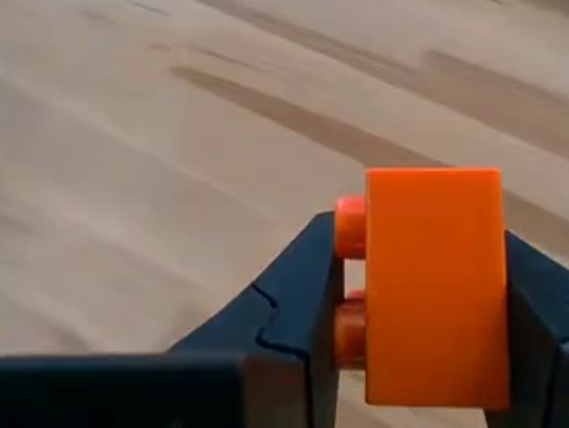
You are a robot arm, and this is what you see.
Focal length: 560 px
(1) Does the red block at pixel (x=435, y=282) fit in 1 cm of space side to side?
Solution: no
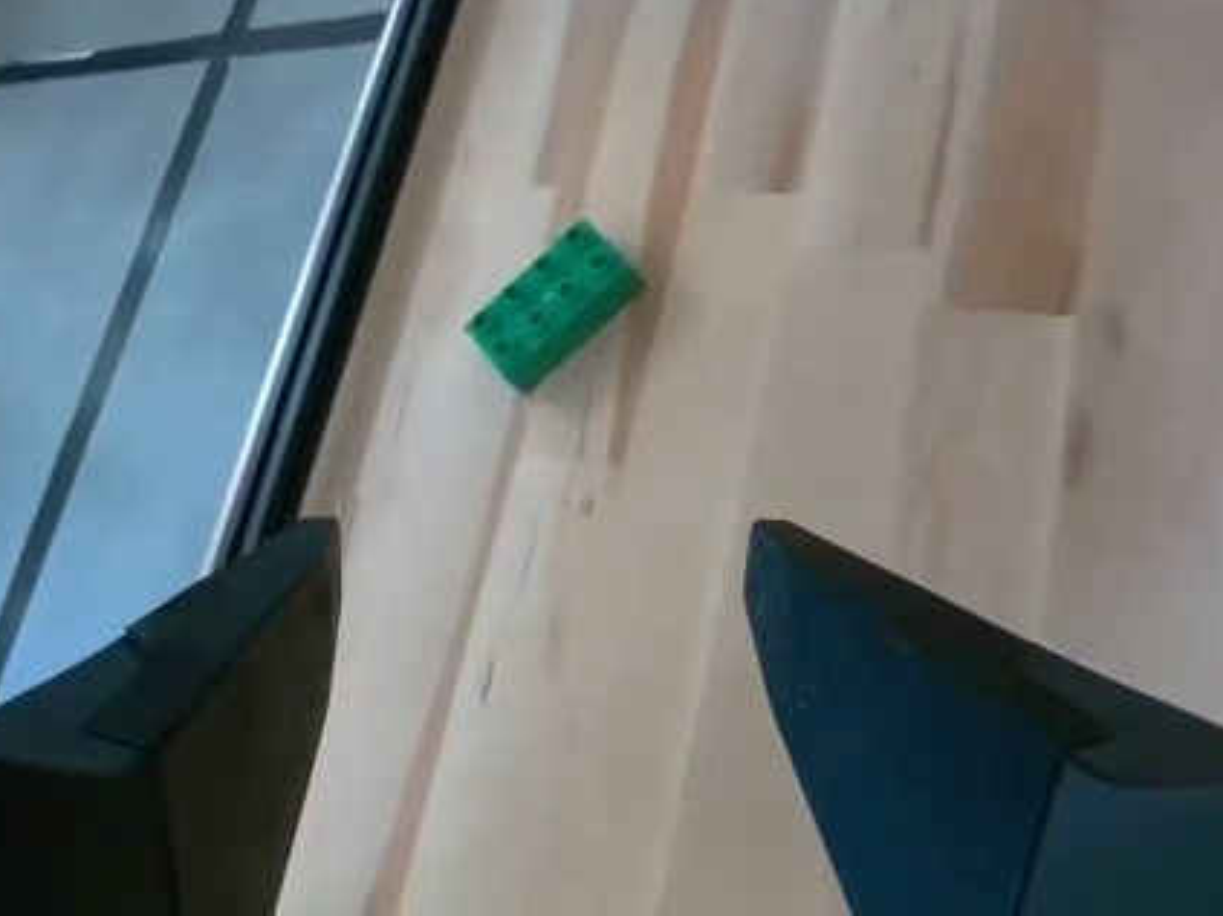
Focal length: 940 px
(2) Does the green block at pixel (x=553, y=304) fit in 1.7 cm of space side to side?
Solution: no
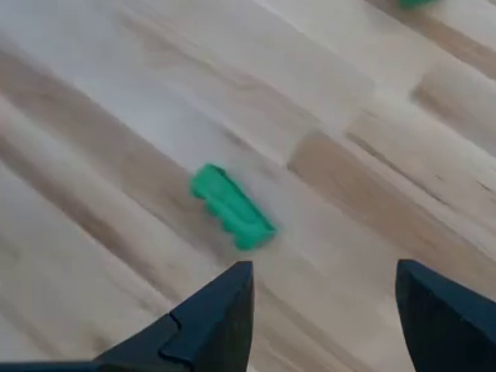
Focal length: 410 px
(3) Does the green brick at pixel (x=234, y=206) fit in 1 cm of space side to side?
Solution: no
